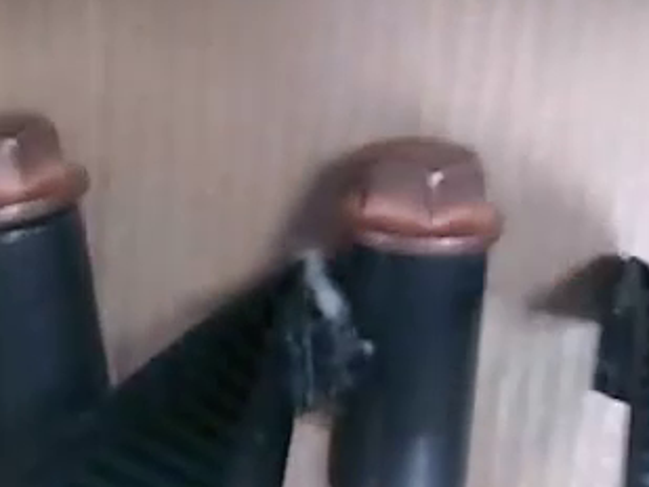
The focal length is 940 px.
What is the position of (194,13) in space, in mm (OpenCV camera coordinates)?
(-17, -30, 123)

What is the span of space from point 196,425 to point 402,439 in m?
0.027

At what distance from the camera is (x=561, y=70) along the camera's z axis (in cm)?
12.2

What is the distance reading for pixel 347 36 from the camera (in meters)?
0.123

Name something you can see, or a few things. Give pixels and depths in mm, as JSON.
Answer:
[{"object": "black sleeve", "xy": [408, 355], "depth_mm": 114}]

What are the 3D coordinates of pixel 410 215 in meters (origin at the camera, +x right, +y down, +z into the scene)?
(0.010, -0.003, 0.109)

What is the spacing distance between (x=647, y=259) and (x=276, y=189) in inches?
2.06

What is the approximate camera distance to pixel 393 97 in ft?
0.409

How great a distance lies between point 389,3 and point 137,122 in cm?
3.7

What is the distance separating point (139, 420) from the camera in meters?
0.104

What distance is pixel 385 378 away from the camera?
11.6 centimetres

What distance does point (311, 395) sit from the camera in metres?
0.119

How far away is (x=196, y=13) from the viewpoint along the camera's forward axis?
123 millimetres

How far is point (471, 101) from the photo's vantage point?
4.89 inches
